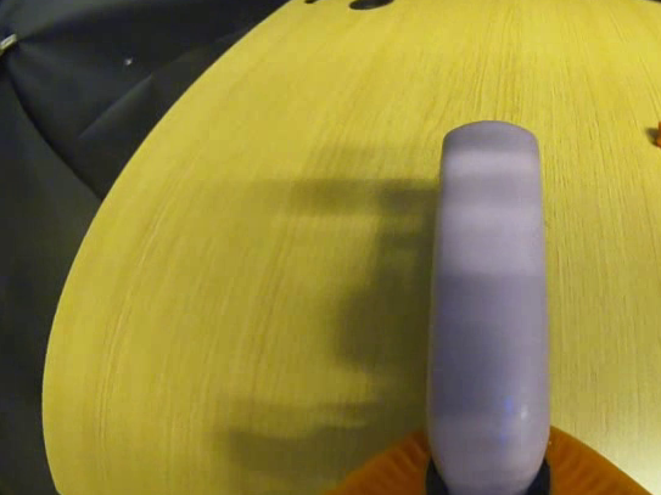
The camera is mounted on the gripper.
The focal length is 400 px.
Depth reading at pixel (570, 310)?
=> From the viewpoint of this photo, pixel (570, 310) is 14.8 centimetres away.
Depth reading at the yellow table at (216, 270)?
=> From the viewpoint of this photo, the yellow table at (216, 270) is 21.8 centimetres away.
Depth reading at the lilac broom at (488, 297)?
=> From the viewpoint of this photo, the lilac broom at (488, 297) is 10.5 centimetres away.
